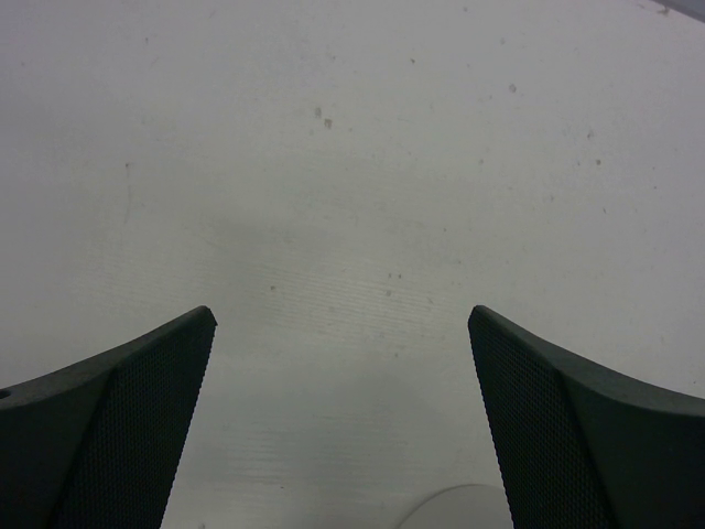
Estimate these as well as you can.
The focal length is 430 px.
> How far is pixel (313, 45) located from pixel (64, 255) (cm)? Answer in JSON.
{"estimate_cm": 23.0}
> How far off is pixel (481, 88) from whoever took this picture (cm)? Answer in JSON.
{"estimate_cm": 37.1}
> what depth is pixel (582, 47) at
Answer in cm. Answer in JSON.
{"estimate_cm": 41.6}
> How much is the distance from pixel (83, 439) to pixel (636, 205) (cm)? Answer in JSON.
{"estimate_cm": 46.1}
> How long would a straight line from pixel (537, 174) to pixel (481, 88) be (cm)? Answer in JSON.
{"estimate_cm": 8.9}
> Given pixel (64, 255) and pixel (83, 439), return the one closer to the camera. Answer in JSON.
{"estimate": "pixel (83, 439)"}
> What's the distance to pixel (313, 45) from the camera position (cm)? Answer in JSON.
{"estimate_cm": 33.0}
